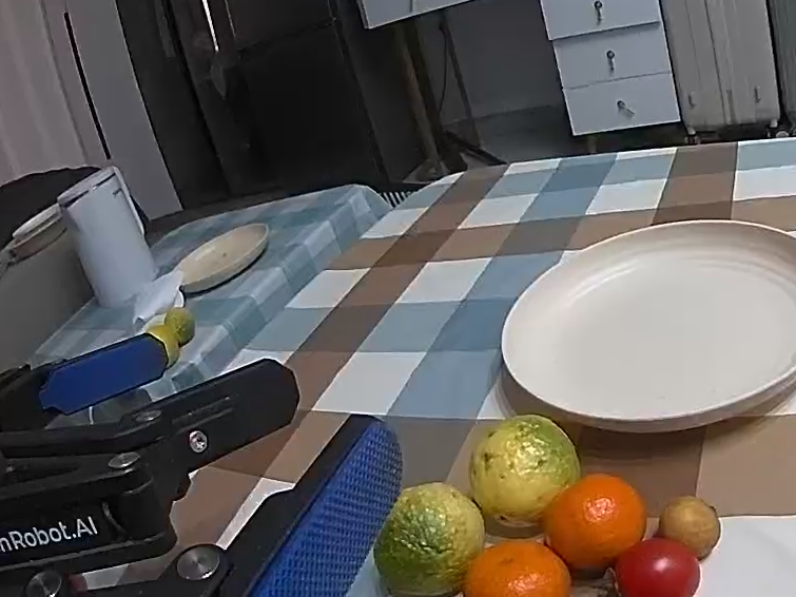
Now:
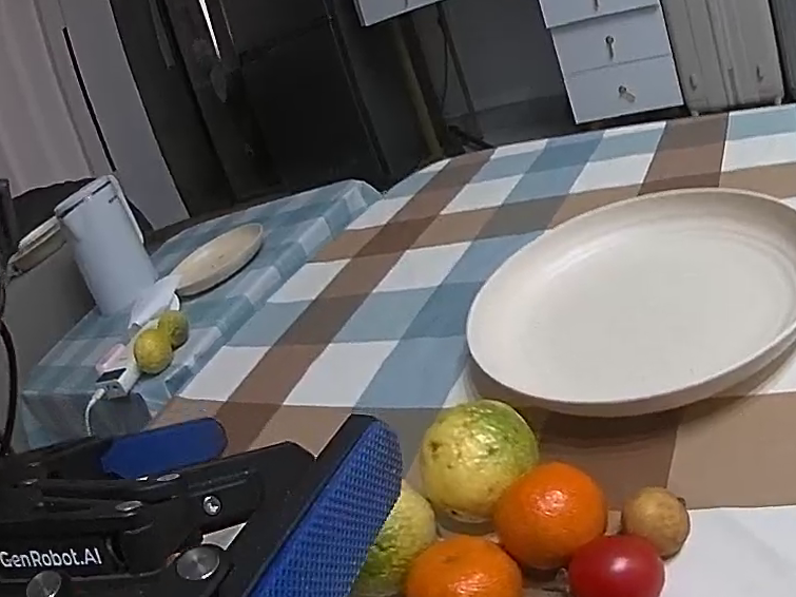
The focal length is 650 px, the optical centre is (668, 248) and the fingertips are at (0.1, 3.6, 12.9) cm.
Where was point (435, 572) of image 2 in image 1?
[493, 572]
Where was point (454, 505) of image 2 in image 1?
[504, 511]
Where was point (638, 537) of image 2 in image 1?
[675, 541]
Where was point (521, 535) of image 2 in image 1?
[571, 539]
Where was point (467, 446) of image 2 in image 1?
[519, 458]
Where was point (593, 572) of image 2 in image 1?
[638, 571]
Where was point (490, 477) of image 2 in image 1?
[540, 486]
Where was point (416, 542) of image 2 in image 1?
[470, 545]
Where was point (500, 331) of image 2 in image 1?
[534, 349]
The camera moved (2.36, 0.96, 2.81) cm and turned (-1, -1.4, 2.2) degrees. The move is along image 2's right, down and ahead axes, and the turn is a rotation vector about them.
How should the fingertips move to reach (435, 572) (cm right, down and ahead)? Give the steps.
Match in image 1: (493, 572)
Lens distortion: too large to triangulate
Depth by eye: about 19.2 cm
Right of the camera: about -8.0 cm
Down from the camera: about 11.1 cm
From the fingertips = (right, down, depth) - fingertips = (-8.0, 11.1, 19.2) - (0.1, 3.6, 12.9) = (-8.1, 7.5, 6.3) cm
Is that point where the fingertips would close? no
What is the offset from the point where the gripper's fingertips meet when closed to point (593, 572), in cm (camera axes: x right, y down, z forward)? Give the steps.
Match in image 1: (638, 571)
Lens distortion: too large to triangulate
Depth by eye: about 19.2 cm
Right of the camera: about -2.5 cm
Down from the camera: about 10.6 cm
From the fingertips = (right, down, depth) - fingertips = (-2.5, 10.6, 19.2) - (0.1, 3.6, 12.9) = (-2.6, 7.0, 6.3) cm
Is that point where the fingertips would close? no
